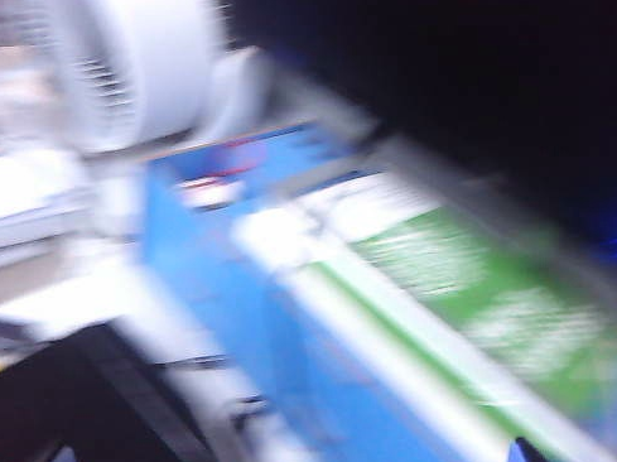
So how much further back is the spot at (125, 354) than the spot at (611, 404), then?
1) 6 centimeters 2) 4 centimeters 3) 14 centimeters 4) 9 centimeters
4
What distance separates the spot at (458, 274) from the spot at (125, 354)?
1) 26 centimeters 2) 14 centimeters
1
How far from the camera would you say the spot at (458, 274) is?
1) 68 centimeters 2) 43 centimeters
2
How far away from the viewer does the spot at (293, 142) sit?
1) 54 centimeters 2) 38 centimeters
1
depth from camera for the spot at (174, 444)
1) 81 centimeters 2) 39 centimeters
2
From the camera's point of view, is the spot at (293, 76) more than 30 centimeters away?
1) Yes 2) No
1
